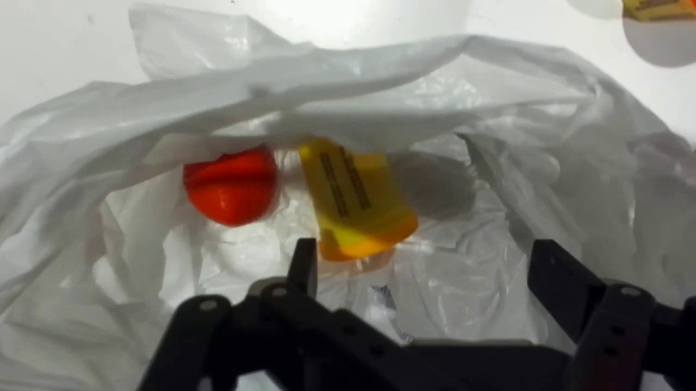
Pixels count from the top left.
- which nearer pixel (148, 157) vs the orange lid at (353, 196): Pixel (148, 157)
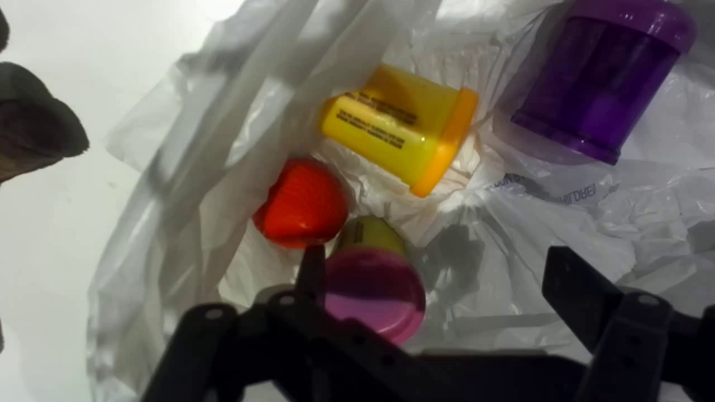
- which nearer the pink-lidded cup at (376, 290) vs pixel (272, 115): Pixel (272, 115)
